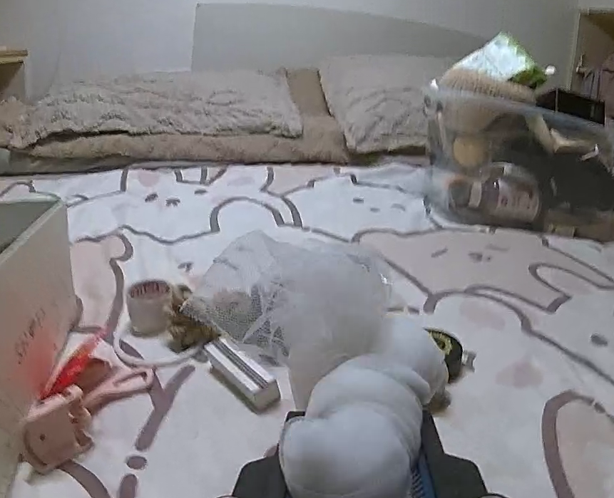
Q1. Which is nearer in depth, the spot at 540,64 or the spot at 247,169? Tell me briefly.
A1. The spot at 247,169 is the nearer one.

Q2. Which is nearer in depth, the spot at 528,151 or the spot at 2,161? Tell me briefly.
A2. The spot at 528,151 is the nearer one.

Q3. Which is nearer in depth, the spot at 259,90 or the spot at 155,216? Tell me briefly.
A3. The spot at 155,216 is the nearer one.

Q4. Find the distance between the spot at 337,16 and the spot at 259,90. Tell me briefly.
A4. Around 455 mm, point to point.

